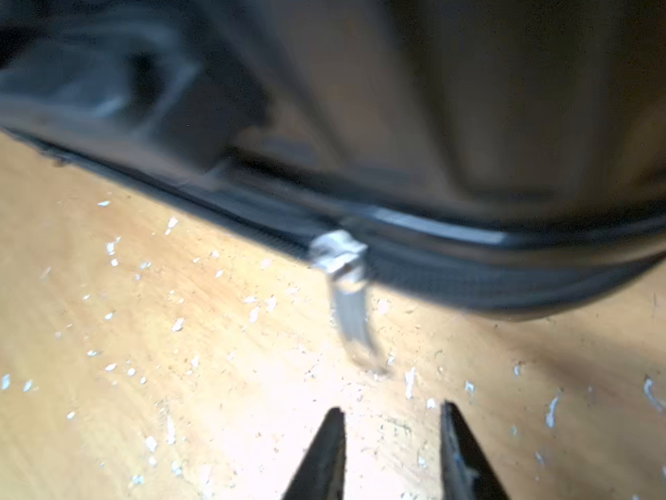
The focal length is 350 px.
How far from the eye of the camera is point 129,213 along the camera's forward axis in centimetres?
29.9

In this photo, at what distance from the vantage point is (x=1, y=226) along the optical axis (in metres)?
0.37

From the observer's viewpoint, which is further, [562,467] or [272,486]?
[272,486]

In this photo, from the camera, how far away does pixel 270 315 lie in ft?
0.69

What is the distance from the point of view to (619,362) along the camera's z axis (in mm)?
130

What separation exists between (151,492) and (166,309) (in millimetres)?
94

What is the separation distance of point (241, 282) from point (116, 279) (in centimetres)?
11.3

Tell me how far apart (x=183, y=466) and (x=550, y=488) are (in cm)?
17.8

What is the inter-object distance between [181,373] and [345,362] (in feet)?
0.35

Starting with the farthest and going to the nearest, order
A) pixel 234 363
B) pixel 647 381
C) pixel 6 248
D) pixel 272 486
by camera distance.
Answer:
pixel 6 248, pixel 234 363, pixel 272 486, pixel 647 381

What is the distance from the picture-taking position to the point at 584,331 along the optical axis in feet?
0.45

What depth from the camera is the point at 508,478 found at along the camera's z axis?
0.14 meters

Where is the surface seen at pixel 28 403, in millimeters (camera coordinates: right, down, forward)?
(-204, 96, 271)

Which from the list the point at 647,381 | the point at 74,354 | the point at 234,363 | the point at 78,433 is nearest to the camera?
the point at 647,381

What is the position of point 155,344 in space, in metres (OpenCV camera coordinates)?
(-0.110, 0.055, 0.240)

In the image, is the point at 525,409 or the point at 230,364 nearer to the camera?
the point at 525,409

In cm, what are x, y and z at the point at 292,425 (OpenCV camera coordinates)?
(-1.8, 8.1, 18.2)

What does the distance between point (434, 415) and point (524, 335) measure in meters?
0.05

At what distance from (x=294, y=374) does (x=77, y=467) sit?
0.15 m

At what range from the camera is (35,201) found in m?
0.36

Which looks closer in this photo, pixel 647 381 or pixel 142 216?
pixel 647 381

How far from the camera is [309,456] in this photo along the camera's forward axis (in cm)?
7.6

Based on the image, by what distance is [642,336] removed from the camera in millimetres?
129
